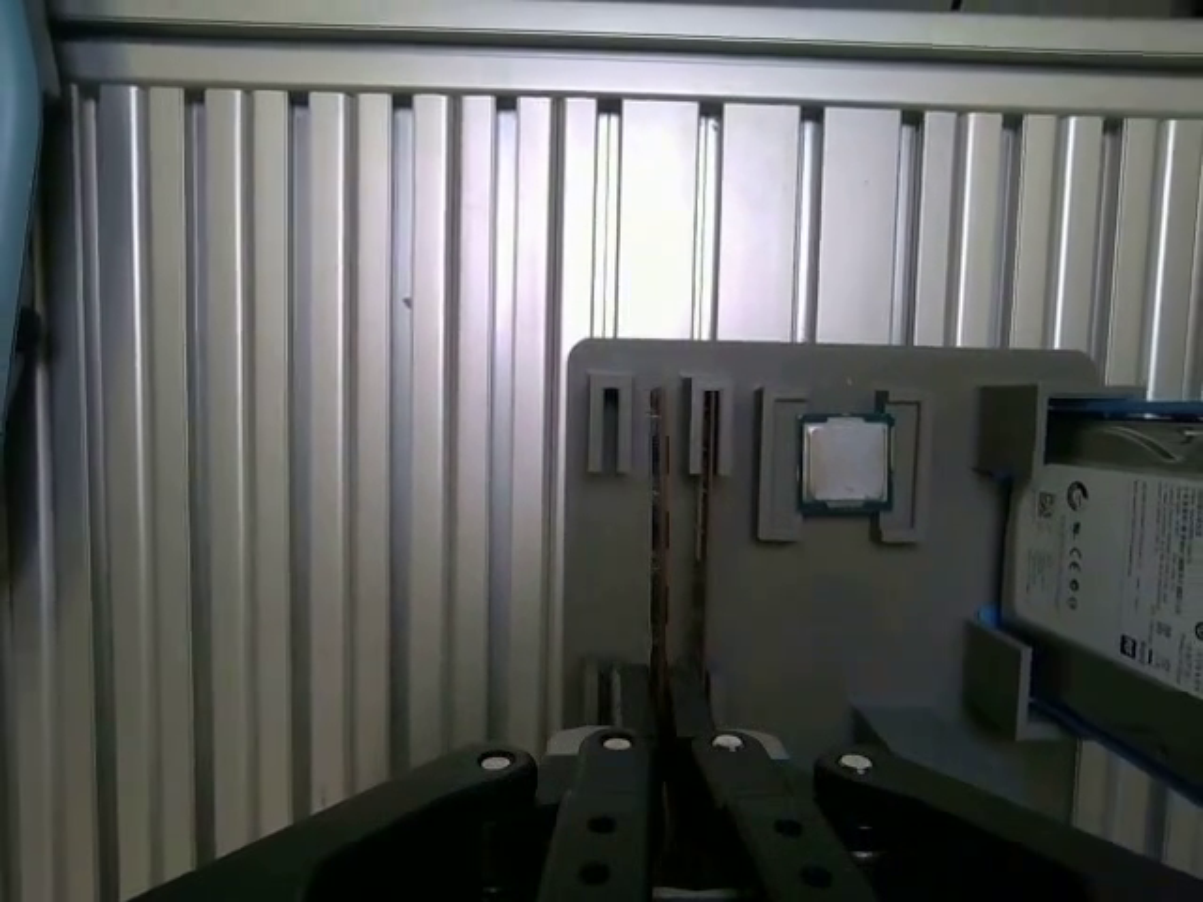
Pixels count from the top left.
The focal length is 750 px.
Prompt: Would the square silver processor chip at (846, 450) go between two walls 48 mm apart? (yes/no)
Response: yes

